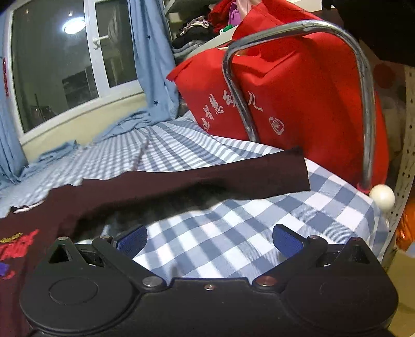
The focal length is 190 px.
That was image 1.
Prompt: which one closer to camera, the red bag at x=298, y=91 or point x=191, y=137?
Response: the red bag at x=298, y=91

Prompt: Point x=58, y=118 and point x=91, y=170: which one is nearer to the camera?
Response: point x=91, y=170

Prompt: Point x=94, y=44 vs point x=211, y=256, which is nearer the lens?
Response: point x=211, y=256

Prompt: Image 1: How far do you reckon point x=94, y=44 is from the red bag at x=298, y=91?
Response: 1.586 meters

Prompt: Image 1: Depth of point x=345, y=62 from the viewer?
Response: 0.165 meters

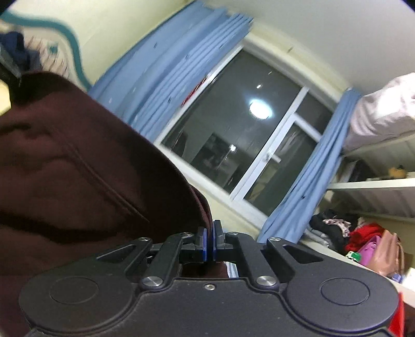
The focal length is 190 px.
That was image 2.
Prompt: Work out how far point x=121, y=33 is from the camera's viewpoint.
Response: 1.301 meters

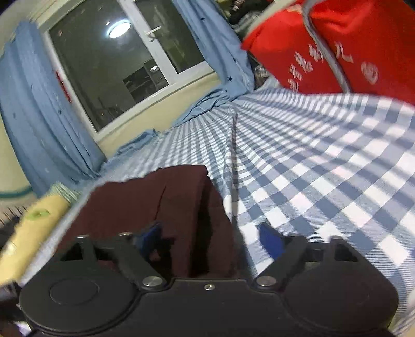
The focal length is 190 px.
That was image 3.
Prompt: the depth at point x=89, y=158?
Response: 1.251 meters

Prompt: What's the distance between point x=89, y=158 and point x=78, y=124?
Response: 0.297 meters

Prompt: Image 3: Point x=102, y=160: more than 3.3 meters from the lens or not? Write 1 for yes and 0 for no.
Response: 0

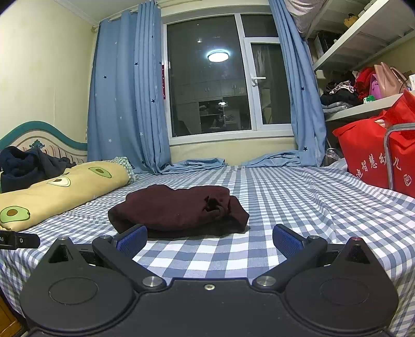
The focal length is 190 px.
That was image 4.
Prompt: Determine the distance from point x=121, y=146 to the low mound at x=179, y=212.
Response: 1.587 meters

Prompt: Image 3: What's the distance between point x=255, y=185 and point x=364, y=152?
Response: 0.147 meters

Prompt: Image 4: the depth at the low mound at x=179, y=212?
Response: 0.392 meters

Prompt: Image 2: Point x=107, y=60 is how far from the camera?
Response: 1.413 meters

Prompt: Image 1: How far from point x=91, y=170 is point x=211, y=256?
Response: 0.556 meters

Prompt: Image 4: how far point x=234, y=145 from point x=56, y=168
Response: 1.366 meters

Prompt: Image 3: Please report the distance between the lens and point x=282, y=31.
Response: 0.322 meters

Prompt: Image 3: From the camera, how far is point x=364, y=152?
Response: 0.173 meters

